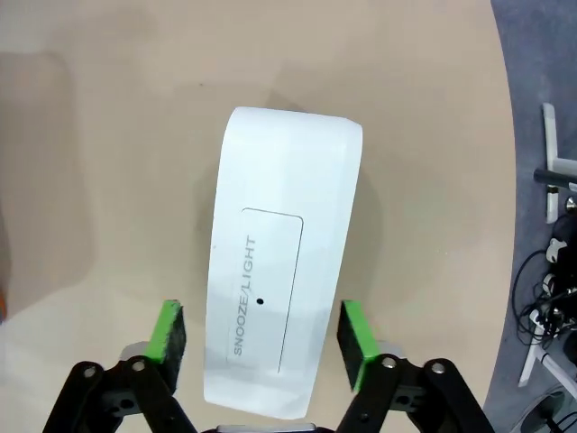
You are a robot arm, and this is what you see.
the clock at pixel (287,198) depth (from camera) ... 10.7 cm
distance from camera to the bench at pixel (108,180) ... 17.7 cm
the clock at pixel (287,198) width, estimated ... 4.6 cm
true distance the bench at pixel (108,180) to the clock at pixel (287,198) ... 13.2 cm
